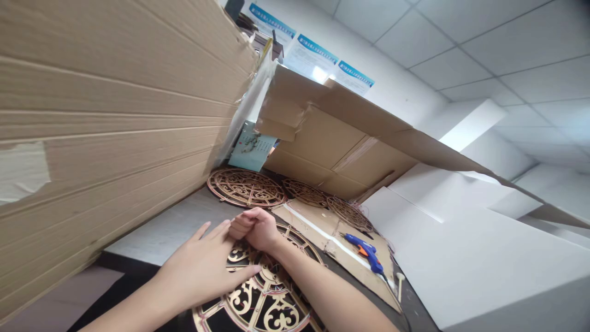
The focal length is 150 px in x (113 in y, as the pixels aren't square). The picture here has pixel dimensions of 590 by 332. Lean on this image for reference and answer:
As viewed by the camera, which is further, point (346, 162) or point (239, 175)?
point (346, 162)

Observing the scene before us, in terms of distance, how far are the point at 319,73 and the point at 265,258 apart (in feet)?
7.833

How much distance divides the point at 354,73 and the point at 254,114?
6.491 feet

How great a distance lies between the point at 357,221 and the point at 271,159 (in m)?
0.546

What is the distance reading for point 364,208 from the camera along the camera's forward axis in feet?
2.685

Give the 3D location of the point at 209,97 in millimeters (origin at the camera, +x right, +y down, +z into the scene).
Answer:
(-133, -146, 233)

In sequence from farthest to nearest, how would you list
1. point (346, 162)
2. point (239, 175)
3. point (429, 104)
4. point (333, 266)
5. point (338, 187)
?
point (429, 104) > point (338, 187) > point (346, 162) > point (239, 175) > point (333, 266)

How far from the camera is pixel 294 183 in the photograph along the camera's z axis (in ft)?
2.425

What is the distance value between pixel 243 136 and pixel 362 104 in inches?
17.39

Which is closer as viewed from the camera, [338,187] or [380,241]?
[380,241]

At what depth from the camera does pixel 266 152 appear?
63.5cm

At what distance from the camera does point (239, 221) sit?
0.886 ft

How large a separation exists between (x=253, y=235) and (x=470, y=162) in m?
0.808

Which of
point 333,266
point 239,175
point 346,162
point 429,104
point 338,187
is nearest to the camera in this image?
point 333,266

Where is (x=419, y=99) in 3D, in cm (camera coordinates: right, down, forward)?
(167.4, -119.2, 195.0)

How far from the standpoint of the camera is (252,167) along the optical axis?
2.148 ft

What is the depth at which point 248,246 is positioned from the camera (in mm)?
295

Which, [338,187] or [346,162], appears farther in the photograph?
[338,187]

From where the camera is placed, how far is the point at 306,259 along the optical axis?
0.254 metres

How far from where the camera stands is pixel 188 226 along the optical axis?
286 mm

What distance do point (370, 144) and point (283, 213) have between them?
21.82 inches

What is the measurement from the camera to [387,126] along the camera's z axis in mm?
542

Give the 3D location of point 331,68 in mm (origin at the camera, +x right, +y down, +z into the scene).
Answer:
(460, -1573, 1770)
